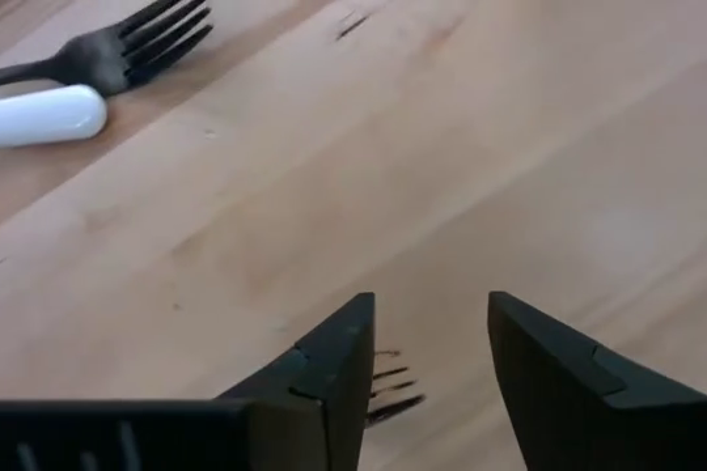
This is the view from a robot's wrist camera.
Is the dark fork beyond where the jaws end up after a 5 cm advance along their pointing direction? (Y/N) Y
How far sideways, vertically and forward or back is the white handle from the tool tip? Give it in centimetres. Answer in a sentence. It needs 14 cm left, 5 cm up and 6 cm forward.
Where does the dark fork sit laterally compared with the fingertips? Give it in centimetres. Answer in a sentence. It's 11 cm left.
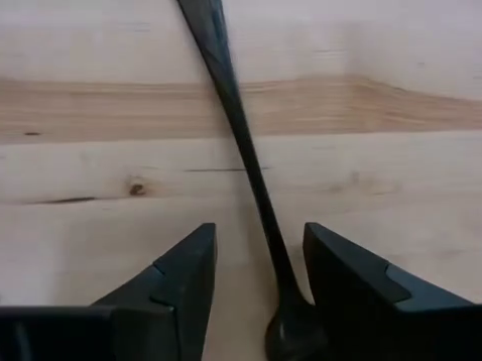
Is the black utensil seen at (x=236, y=109) beyond where the jaws end up after a 3.2 cm advance along their pointing direction? (Y/N) N
Where does the black utensil seen at (x=236, y=109) sit laterally compared with the fingertips? Give it in centimetres. Answer in a sentence. It's 1 cm left.
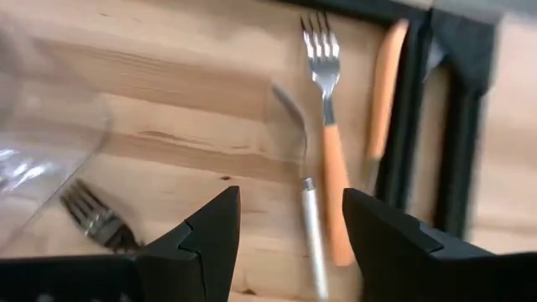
Is the pale-handled spoon seen at (x=306, y=209) beyond where the jaws end up after a 5.9 cm advance along their pointing direction? (Y/N) Y
Where does the orange-handled knife seen at (x=385, y=84) sit laterally compared with the fingertips? Give it in centimetres. Answer in a sentence. It's 8 cm right.
